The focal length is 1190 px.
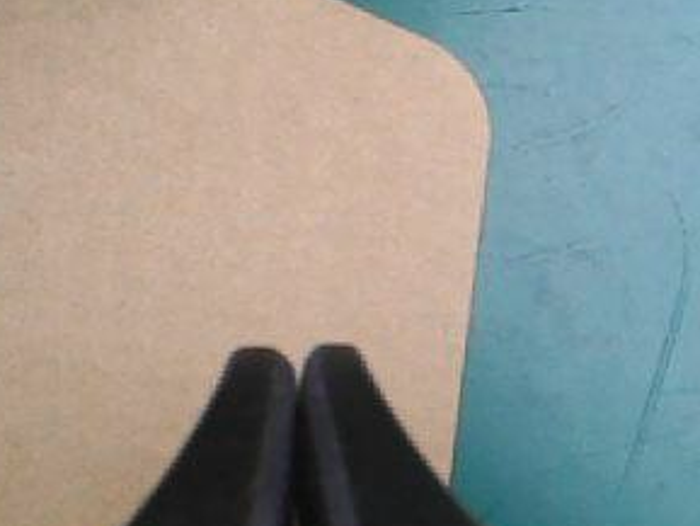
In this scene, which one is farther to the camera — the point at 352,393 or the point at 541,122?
the point at 541,122

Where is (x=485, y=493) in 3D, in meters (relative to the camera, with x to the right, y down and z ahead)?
(0.023, 0.040, 0.217)

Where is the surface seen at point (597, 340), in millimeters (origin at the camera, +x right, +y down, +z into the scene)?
(44, 13, 219)

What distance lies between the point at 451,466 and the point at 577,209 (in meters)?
0.051

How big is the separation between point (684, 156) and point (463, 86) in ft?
0.136

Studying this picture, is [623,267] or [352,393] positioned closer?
[352,393]

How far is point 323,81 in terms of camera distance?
22.5 centimetres

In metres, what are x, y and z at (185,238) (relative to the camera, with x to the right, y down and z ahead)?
(-0.031, -0.004, 0.223)

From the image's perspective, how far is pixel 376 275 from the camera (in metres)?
0.221

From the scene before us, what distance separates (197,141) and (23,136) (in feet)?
0.111

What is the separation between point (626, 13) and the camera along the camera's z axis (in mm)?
226

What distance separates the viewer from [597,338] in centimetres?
22.0

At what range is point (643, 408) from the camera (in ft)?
0.715

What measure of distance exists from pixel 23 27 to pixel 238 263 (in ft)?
0.208

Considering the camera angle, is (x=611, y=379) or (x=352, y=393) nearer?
(x=352, y=393)

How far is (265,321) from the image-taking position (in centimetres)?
22.1

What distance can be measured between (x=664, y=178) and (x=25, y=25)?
0.125m

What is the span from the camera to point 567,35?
0.740 ft

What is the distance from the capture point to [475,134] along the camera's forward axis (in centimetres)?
22.4

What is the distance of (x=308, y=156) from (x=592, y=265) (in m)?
0.055

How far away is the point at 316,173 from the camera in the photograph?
0.733ft
